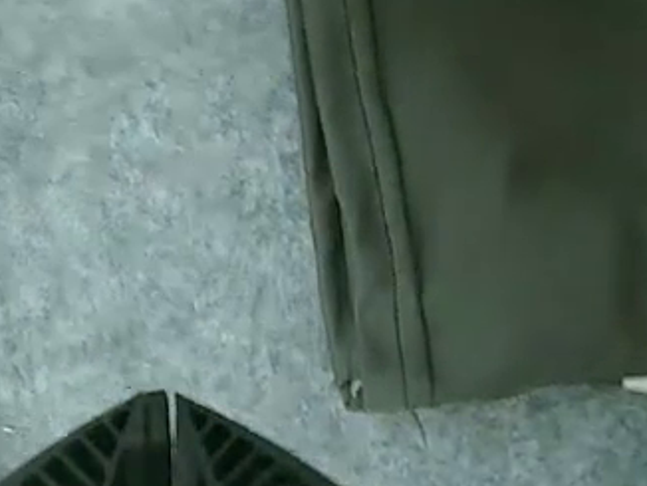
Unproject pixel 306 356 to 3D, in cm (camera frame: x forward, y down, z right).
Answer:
(26.3, 3.3, -0.5)

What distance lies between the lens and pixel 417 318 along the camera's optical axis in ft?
0.85

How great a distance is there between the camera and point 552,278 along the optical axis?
25.8 cm

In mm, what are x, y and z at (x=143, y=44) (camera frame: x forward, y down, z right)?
(256, -57, -52)

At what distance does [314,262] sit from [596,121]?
0.09 metres

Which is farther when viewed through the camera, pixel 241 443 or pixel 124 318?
pixel 124 318

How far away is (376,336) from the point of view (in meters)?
0.26

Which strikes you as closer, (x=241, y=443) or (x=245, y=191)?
(x=241, y=443)

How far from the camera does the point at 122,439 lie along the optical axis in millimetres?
117

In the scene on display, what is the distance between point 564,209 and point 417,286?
0.148 feet

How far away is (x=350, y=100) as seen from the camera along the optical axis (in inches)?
10.09

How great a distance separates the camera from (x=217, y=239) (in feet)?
0.85

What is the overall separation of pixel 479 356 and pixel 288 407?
0.06 meters

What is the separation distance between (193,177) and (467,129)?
0.258 ft

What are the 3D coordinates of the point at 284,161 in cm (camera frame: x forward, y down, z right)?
(25.9, -2.3, -1.1)

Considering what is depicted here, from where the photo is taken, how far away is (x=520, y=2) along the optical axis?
0.26 m

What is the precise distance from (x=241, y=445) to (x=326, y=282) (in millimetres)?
146

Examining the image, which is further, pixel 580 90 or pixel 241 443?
pixel 580 90

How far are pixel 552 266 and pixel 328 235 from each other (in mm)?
62

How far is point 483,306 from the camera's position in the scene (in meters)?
0.26

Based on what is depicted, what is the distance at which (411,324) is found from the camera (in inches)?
10.20
